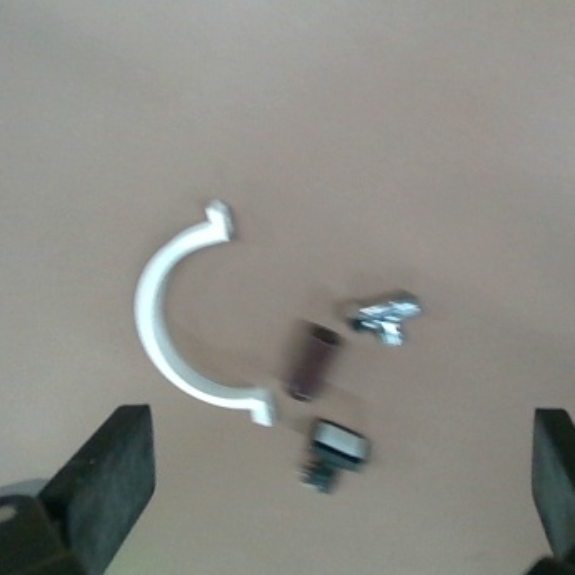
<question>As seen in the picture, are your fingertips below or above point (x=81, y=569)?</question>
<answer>above</answer>
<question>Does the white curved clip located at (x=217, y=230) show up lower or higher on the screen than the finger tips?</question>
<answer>higher</answer>
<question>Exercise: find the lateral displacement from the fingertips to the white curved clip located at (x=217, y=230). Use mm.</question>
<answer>131mm to the left</answer>
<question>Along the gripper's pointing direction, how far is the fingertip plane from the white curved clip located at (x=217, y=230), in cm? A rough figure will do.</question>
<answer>38cm</answer>
